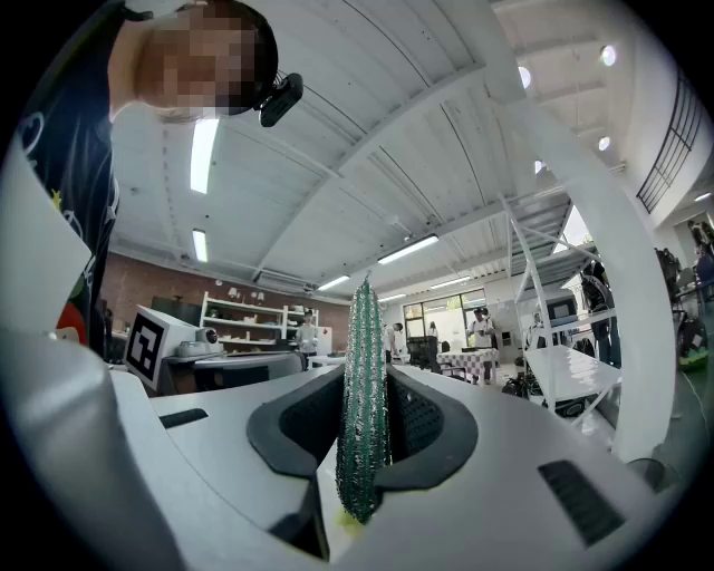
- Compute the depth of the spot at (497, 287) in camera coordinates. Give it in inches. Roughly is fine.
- Looks like 182 inches.
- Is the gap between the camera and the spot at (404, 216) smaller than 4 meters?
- yes
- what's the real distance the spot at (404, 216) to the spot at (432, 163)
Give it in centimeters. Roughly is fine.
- roughly 101 centimeters
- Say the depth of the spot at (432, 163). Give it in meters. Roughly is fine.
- Maybe 1.68 meters.
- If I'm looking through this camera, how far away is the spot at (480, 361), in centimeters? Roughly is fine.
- Around 200 centimeters.
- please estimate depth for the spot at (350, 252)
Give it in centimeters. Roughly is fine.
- Approximately 365 centimeters.
